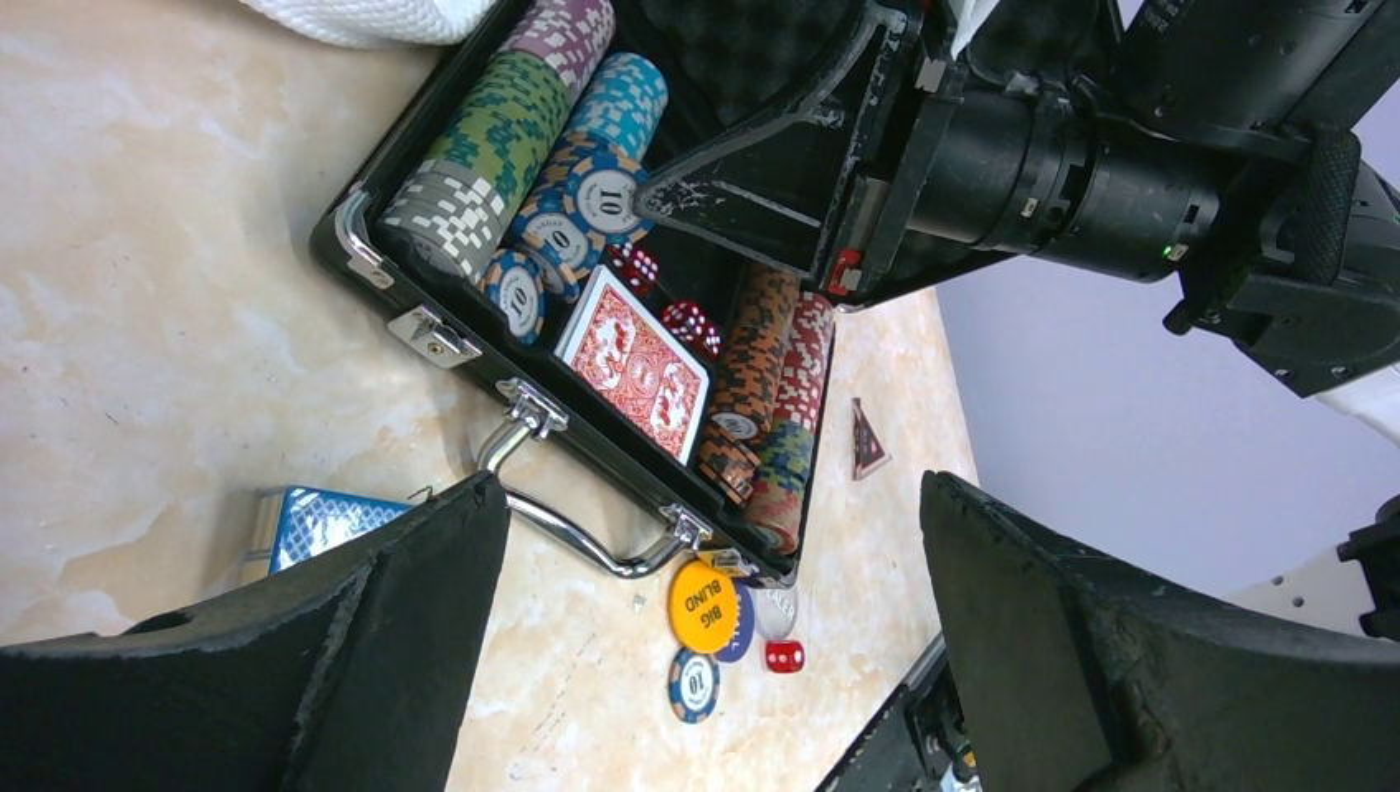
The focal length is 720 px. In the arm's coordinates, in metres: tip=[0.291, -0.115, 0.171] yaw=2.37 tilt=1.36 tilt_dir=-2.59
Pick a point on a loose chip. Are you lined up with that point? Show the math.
Loose chip: pixel (694, 680)
Going straight down, the gripper lands at: (358, 561)
Offset right in the image ≈ 0.188 m
Offset up in the image ≈ -0.038 m
Image right, in the arm's axes = (cos(yaw), sin(yaw)) = (cos(2.37), sin(2.37)) = (-0.717, 0.697)
Image up, in the arm's axes = (-sin(yaw), cos(yaw)) = (-0.697, -0.717)
Move = offset right × image right + offset up × image up = 0.188 × (-0.717, 0.697) + (-0.038) × (-0.697, -0.717) = (-0.108, 0.158) m
New position = tip + move = (0.291, -0.115) + (-0.108, 0.158) = (0.183, 0.043) m
Length of the move = √((-0.108)² + 0.158²) = 0.191 m
Lined up (within 0.02 m)? 0.191 ≥ 0.02, so no
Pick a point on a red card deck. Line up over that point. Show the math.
Red card deck: pixel (636, 362)
Going straight down, the gripper lands at: (358, 561)
Offset right in the image ≈ 0.100 m
Offset up in the image ≈ 0.103 m
Image right, in the arm's axes = (cos(yaw), sin(yaw)) = (cos(2.37), sin(2.37)) = (-0.717, 0.697)
Image up, in the arm's axes = (-sin(yaw), cos(yaw)) = (-0.697, -0.717)
Move = offset right × image right + offset up × image up = 0.100 × (-0.717, 0.697) + 0.103 × (-0.697, -0.717) = (-0.143, -0.004) m
New position = tip + move = (0.291, -0.115) + (-0.143, -0.004) = (0.148, -0.119) m
Length of the move = √((-0.143)² + (-0.004)²) = 0.143 m
Lined up before moving (within 0.02 m)? 0.143 ≥ 0.02, so no
